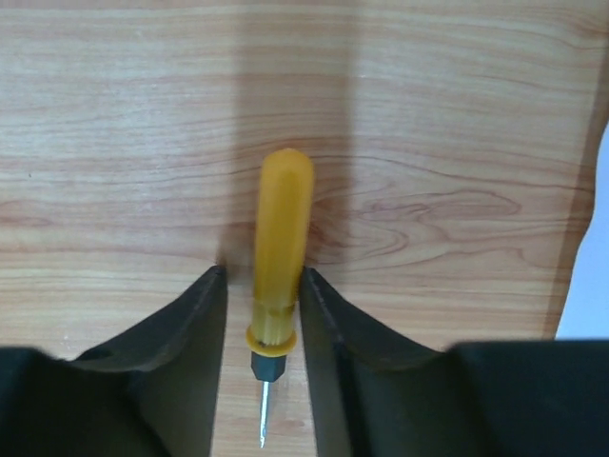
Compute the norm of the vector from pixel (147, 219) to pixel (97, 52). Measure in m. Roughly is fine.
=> ~0.05 metres.
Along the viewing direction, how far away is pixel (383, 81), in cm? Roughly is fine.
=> ~12 centimetres.
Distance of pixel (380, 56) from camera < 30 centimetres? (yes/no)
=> Yes.
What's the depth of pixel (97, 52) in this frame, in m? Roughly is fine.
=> ~0.11 metres.
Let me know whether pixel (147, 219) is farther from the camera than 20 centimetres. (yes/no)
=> No.
